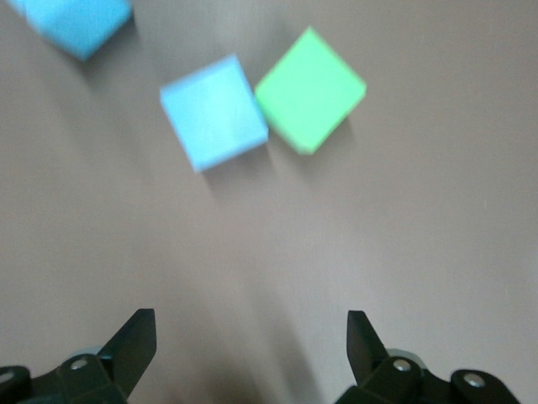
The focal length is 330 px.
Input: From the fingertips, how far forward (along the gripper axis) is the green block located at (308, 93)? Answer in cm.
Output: That'd be 8.5 cm.
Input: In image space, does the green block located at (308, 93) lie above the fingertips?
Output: Yes.
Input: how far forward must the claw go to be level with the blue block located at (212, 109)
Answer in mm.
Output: 84 mm along the approach axis.
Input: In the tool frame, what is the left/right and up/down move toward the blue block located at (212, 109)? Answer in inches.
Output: The gripper should go 1.3 in left and 4.9 in up.
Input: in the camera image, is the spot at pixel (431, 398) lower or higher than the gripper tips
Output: The spot at pixel (431, 398) is lower in the camera image.
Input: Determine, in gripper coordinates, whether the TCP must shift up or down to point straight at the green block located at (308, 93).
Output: It's up.
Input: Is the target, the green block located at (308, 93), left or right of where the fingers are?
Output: My answer: right.
